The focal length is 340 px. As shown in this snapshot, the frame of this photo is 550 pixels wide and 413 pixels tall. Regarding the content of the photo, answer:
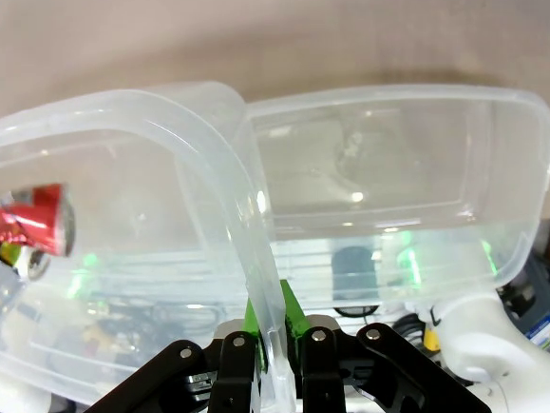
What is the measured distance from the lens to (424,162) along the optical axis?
352 mm

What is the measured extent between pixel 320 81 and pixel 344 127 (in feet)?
0.177

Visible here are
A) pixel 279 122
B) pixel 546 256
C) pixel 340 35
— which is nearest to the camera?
pixel 340 35

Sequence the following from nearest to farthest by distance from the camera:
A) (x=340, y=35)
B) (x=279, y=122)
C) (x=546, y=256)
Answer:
(x=340, y=35) < (x=279, y=122) < (x=546, y=256)

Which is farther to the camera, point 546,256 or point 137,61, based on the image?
point 546,256

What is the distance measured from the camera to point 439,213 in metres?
0.384

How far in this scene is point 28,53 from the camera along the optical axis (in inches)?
12.40

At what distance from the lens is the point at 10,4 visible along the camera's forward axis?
10.95 inches

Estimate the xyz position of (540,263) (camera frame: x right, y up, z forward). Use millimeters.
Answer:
(1321, -263, 1339)

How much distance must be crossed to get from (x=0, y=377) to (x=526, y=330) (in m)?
1.803

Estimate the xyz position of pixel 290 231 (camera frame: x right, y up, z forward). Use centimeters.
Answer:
(1.9, -3.1, 42.0)

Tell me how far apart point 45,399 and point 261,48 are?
650 mm

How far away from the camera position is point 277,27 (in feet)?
0.965

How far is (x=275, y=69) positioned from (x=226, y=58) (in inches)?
1.95

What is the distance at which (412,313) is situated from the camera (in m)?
0.665

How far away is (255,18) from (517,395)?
19.40 inches

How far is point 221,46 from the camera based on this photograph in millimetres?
308

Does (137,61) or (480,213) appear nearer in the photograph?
(137,61)

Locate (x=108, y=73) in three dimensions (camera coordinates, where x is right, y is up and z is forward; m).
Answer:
(-0.180, 0.147, 0.329)

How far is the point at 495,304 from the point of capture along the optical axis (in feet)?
1.291

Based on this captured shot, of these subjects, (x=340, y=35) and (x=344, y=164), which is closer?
(x=340, y=35)

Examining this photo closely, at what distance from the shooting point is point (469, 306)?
0.402m

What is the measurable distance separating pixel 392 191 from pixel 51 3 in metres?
0.449
